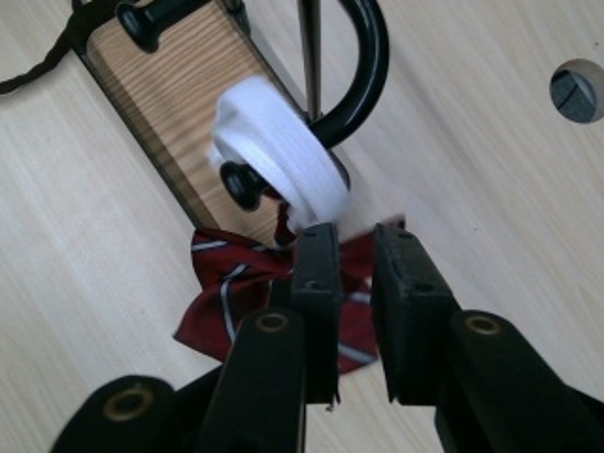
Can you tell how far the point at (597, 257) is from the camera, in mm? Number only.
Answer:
290
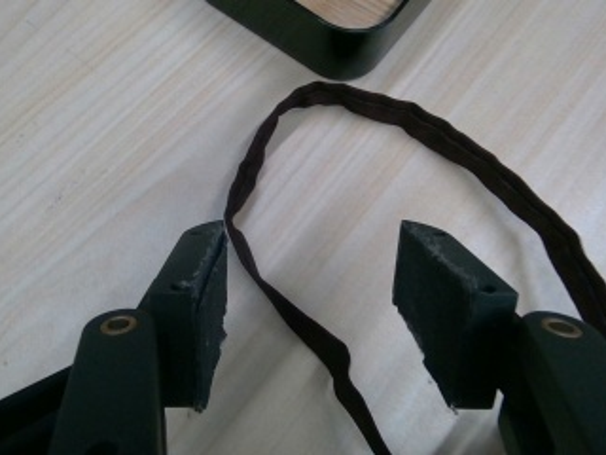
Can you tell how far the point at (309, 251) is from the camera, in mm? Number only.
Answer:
156
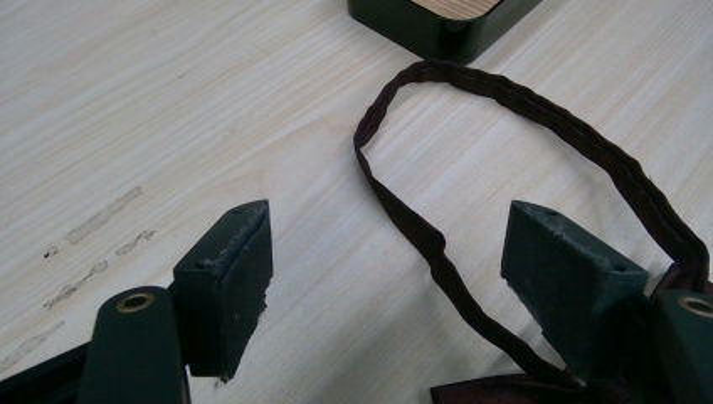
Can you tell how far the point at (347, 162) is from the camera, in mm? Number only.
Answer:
181
